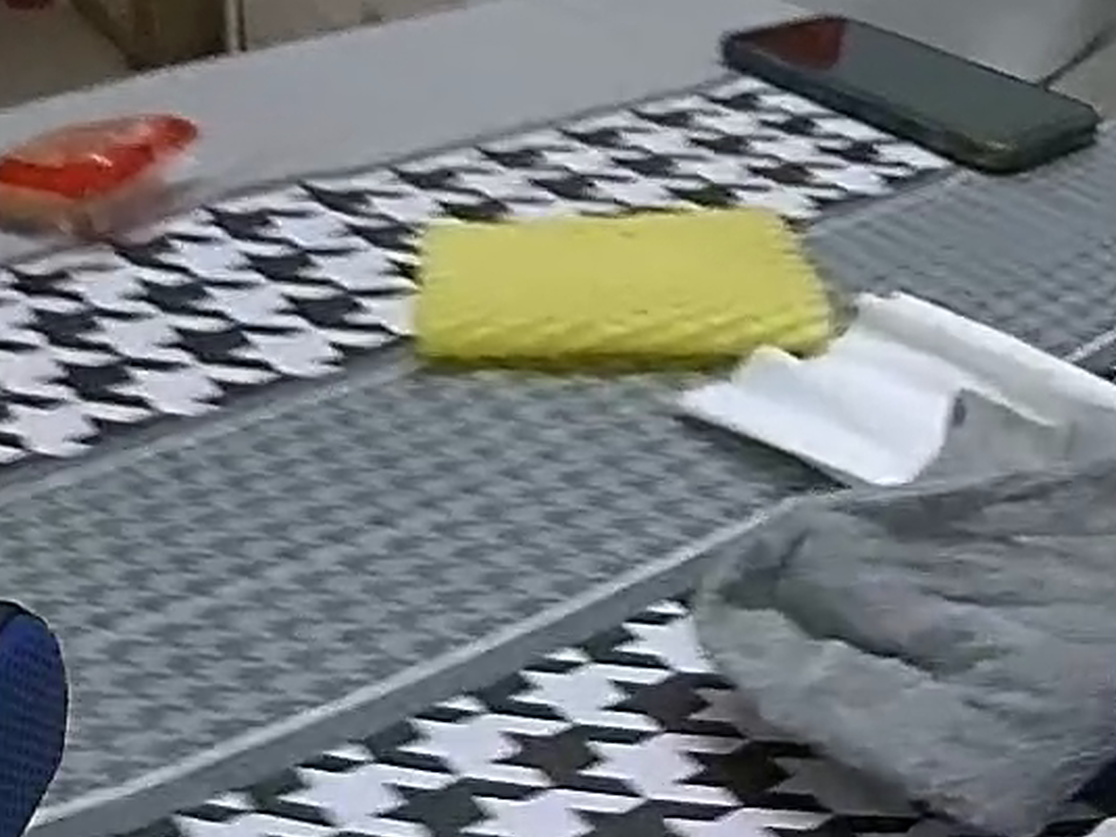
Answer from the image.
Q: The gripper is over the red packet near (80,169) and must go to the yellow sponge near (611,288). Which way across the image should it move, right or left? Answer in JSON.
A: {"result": "right"}
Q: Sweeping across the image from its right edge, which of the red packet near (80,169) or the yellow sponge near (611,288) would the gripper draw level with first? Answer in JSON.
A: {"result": "the yellow sponge"}
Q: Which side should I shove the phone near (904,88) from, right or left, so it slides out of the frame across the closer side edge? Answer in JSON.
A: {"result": "left"}
